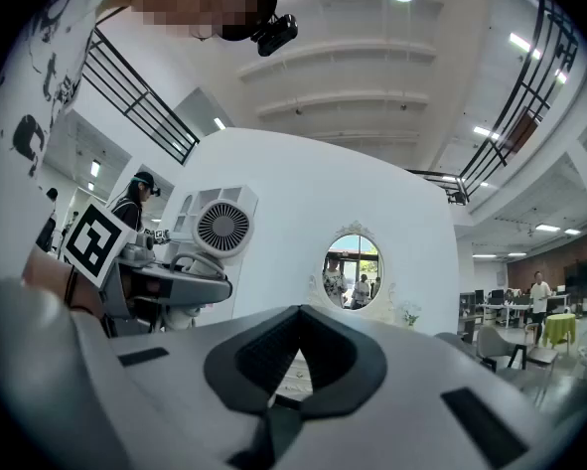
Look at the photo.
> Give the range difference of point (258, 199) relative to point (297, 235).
0.30 meters.
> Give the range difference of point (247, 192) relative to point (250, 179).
-0.31 meters.
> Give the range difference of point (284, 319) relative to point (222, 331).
0.02 meters.
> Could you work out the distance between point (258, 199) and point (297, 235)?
0.64 meters.
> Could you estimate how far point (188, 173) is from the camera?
2.33 meters.
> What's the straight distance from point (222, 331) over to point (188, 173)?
3.19 meters.
